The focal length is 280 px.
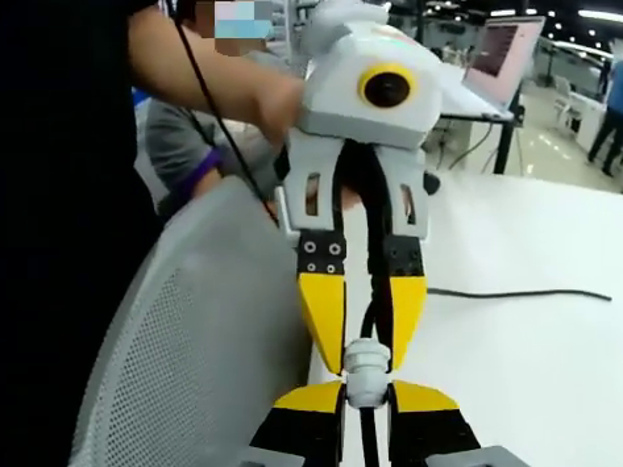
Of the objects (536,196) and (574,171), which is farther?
(574,171)

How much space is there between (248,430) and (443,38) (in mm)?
5274

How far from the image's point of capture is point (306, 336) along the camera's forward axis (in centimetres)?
32.5

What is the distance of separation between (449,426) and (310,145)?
147mm

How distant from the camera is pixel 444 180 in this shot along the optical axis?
517 millimetres

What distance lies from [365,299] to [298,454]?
0.932ft

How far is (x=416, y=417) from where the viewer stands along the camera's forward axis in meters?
0.067

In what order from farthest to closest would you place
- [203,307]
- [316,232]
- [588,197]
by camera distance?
[588,197] → [203,307] → [316,232]

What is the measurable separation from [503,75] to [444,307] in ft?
1.712

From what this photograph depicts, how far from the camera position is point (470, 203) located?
0.449 m

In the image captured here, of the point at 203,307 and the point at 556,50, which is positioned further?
the point at 556,50

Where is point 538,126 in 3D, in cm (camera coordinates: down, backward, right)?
(-162.4, -279.3, 315.0)

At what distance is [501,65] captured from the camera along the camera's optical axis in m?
0.434

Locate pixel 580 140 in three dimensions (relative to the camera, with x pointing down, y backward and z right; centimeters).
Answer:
(-135.3, -223.2, 347.0)

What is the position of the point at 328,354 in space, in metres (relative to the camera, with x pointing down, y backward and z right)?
(0.058, -0.126, 0.007)

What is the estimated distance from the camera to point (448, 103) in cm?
51.0

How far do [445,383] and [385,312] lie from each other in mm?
167

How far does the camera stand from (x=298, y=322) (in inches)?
12.92

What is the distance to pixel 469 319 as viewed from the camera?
27.8 centimetres

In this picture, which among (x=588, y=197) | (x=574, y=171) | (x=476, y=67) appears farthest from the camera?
(x=574, y=171)

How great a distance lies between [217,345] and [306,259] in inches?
6.67

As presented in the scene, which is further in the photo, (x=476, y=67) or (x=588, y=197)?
(x=476, y=67)

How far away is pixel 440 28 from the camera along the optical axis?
340.0 centimetres
